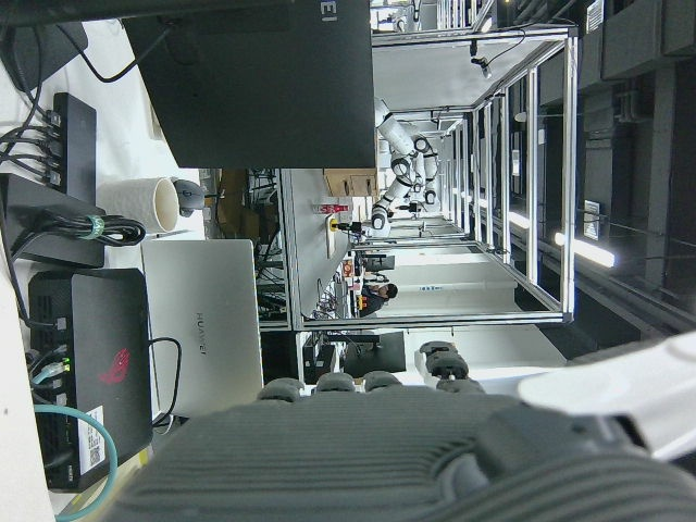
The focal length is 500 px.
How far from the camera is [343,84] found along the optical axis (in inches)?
27.02

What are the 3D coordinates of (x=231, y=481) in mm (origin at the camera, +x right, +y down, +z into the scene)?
(-20, 37, 87)

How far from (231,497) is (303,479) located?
12 mm

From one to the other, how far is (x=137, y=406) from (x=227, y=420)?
0.718 metres

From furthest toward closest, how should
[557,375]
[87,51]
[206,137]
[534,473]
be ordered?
[206,137] > [87,51] > [557,375] > [534,473]

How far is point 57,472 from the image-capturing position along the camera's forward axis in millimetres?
593

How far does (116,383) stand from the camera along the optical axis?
0.694 m

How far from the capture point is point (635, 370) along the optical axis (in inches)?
3.80

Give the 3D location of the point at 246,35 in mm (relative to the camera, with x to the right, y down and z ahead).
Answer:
(-131, -292, 641)

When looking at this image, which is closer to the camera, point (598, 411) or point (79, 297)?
point (598, 411)

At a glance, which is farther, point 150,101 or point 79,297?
point 150,101

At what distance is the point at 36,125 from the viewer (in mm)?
621

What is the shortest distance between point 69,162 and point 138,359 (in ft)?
0.963

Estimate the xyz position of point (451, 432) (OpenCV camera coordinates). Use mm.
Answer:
(18, 30, 89)

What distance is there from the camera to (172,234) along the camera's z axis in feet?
2.973

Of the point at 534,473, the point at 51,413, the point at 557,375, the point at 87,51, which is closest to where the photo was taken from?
the point at 534,473

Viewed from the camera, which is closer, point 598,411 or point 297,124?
point 598,411

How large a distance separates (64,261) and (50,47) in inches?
10.55

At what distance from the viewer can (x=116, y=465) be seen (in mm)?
624

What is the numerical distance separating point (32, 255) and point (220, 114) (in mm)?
321

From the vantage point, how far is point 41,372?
0.592m

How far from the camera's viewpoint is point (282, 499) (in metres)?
0.081
